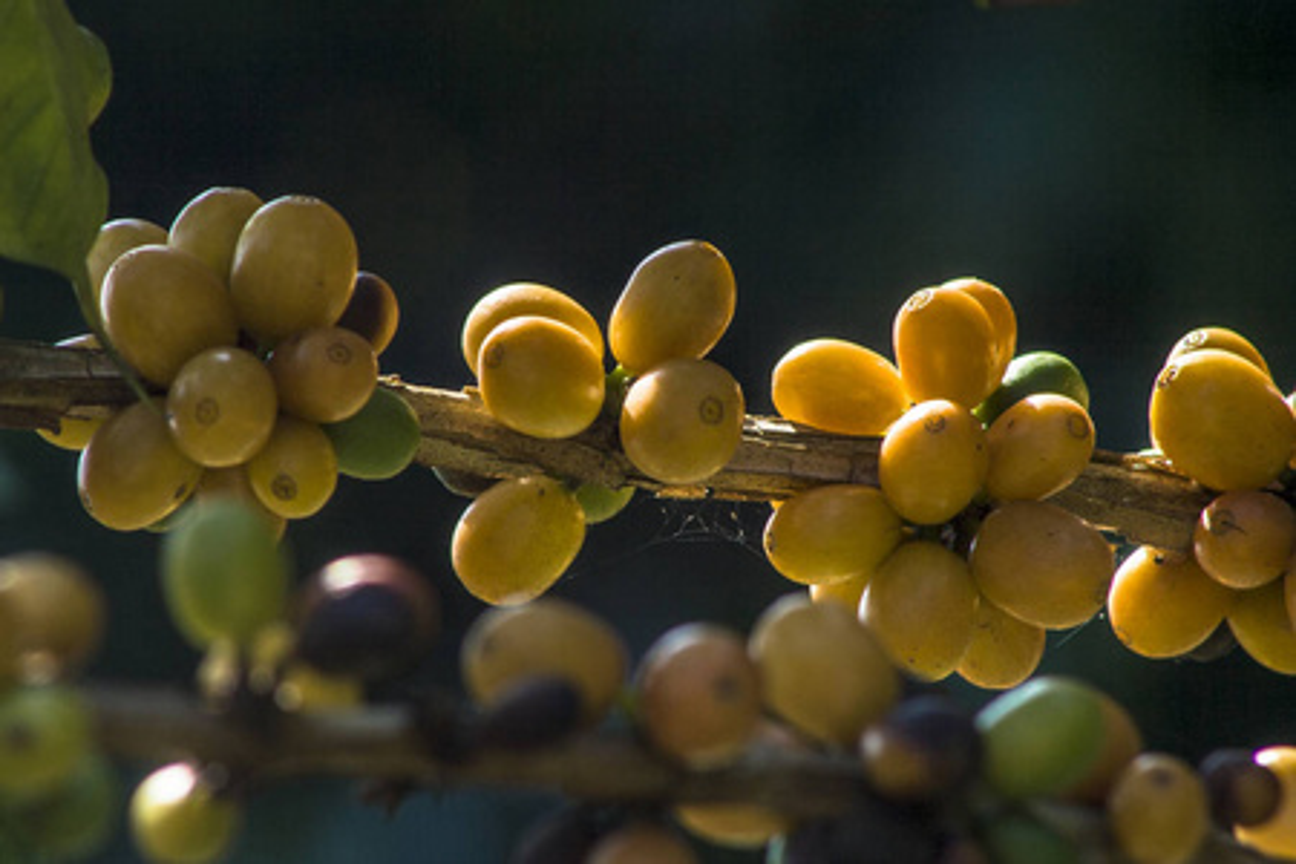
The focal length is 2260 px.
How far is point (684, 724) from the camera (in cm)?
18.3
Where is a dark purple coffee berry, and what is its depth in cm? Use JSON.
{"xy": [367, 617], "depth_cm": 18.0}
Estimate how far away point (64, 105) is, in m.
0.256
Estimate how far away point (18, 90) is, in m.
0.255
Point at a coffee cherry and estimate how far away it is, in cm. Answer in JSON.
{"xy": [545, 652], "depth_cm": 18.5}
